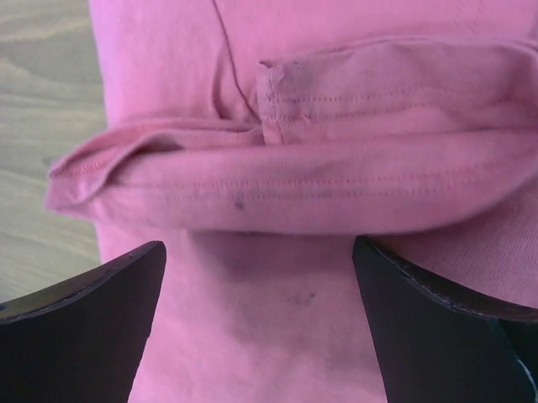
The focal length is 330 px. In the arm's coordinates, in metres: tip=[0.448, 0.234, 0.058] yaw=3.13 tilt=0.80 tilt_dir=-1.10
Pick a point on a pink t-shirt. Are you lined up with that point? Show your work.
Pink t-shirt: at (281, 129)
Going straight down, the gripper lands at: (276, 236)
Offset right in the picture ≈ 0.010 m
Offset up in the picture ≈ 0.051 m
Picture right, in the arm's axes = (cos(yaw), sin(yaw)) = (cos(3.13), sin(3.13)) = (-1.000, 0.012)
Picture up, in the arm's axes = (-sin(yaw), cos(yaw)) = (-0.012, -1.000)
Move = offset right * picture right + offset up * picture up = 0.010 * (-1.000, 0.012) + 0.051 * (-0.012, -1.000) = (-0.011, -0.051) m
Target = tip + move = (0.448, 0.234) + (-0.011, -0.051) = (0.437, 0.183) m
Length of the move = sqrt((-0.011)^2 + (-0.051)^2) = 0.052 m
Lined up (within 0.02 m)? 0.052 >= 0.02, so no
